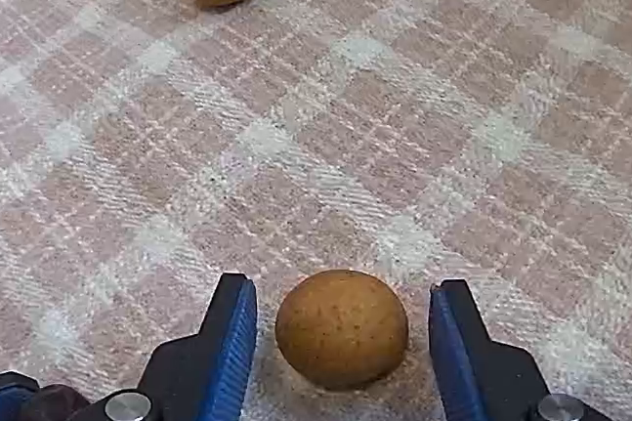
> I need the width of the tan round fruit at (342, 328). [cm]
2.8cm
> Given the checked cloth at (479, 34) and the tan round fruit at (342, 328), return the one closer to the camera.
the tan round fruit
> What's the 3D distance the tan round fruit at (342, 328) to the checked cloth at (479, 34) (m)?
0.098m
